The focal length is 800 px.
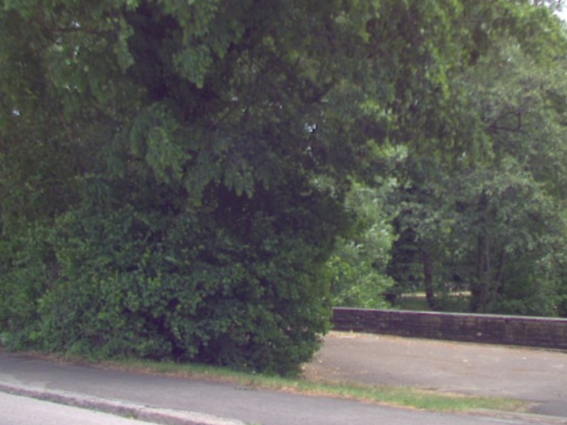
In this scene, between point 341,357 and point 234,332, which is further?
point 341,357

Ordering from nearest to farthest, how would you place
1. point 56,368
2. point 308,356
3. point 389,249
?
point 56,368 < point 308,356 < point 389,249

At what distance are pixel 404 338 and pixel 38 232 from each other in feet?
33.8

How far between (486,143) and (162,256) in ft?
16.6

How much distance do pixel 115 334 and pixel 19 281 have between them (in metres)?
2.99

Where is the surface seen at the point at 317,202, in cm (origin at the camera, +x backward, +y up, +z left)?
(-1372, 18, -58)

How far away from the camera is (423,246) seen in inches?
1326

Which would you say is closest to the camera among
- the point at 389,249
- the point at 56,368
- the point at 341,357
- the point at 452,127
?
the point at 56,368

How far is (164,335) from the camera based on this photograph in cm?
1281

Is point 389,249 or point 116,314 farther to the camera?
point 389,249

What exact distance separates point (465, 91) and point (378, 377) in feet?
19.4

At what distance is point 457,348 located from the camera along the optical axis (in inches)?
727

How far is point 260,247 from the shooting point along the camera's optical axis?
13065 millimetres

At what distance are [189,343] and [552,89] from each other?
20663 mm

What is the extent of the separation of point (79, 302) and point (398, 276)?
2222 centimetres

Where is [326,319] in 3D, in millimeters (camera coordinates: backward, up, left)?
(-13434, -1745, -720)

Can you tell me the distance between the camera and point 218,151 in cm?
1094

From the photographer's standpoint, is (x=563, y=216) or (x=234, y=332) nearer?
(x=234, y=332)

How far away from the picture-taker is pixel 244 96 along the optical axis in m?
10.9

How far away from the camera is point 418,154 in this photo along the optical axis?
13.0m

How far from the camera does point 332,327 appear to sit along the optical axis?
538 inches

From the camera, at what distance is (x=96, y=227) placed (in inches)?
471

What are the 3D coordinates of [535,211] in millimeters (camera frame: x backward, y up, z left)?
(-27330, 14, -8599)
